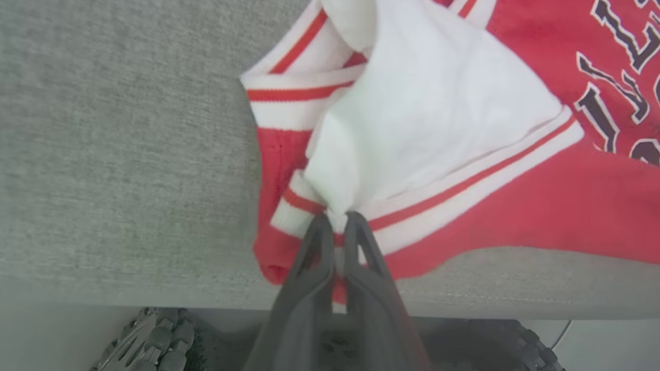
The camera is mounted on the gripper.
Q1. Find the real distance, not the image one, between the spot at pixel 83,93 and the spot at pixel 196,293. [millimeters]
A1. 75mm.

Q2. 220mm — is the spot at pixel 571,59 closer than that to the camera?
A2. Yes.

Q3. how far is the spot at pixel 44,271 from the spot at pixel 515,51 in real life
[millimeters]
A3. 200mm.

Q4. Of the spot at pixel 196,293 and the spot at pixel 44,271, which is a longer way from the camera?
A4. The spot at pixel 196,293.

